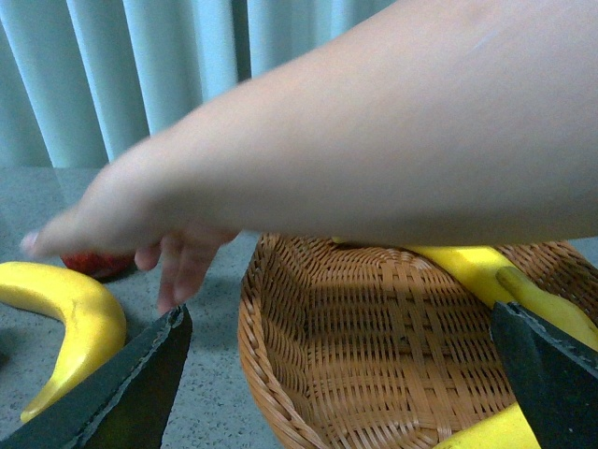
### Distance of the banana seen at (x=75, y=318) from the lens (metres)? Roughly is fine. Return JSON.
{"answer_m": 0.27}

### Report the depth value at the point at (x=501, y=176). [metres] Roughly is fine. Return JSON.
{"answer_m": 0.11}

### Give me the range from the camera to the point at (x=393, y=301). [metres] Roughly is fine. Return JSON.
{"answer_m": 0.33}

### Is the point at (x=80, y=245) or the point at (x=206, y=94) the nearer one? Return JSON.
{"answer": "point at (x=80, y=245)"}

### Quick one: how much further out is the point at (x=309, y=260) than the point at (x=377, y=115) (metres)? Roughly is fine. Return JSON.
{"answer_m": 0.25}

